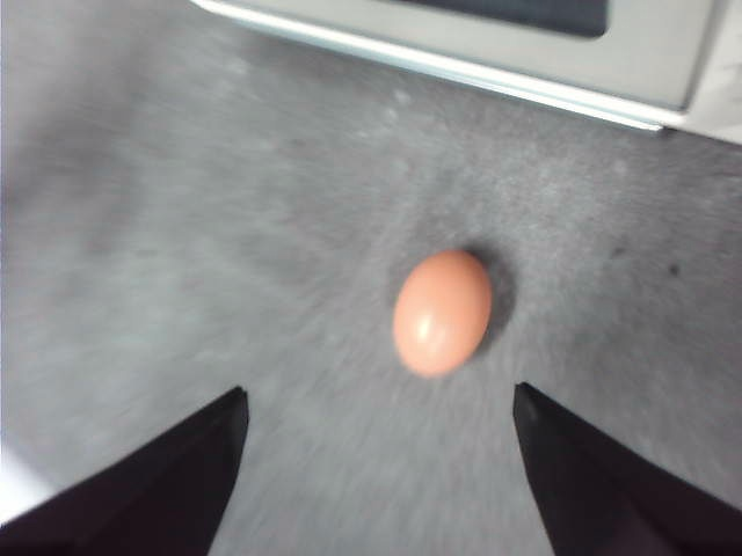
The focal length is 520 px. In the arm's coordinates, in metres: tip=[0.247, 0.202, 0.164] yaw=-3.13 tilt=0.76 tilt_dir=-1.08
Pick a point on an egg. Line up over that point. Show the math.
Egg: at (441, 314)
Where the gripper would land: (495, 417)
Gap right in the picture ≈ -0.015 m
Gap up in the picture ≈ 0.043 m
Picture right, in the arm's axes = (cos(yaw), sin(yaw)) = (cos(-3.13), sin(-3.13)) = (-1.000, -0.012)
Picture up, in the arm's axes = (-sin(yaw), cos(yaw)) = (0.012, -1.000)
Move = gap right × picture right + gap up × picture up = -0.015 × (-1.000, -0.012) + 0.043 × (0.012, -1.000) = (0.016, -0.043) m
New position = tip + move = (0.247, 0.202) + (0.016, -0.043) = (0.263, 0.159) m
Distance to move = √(0.016² + (-0.043)²) = 0.046 m
Lined up before the move (within 0.02 m)? 0.046 ≥ 0.02, so no
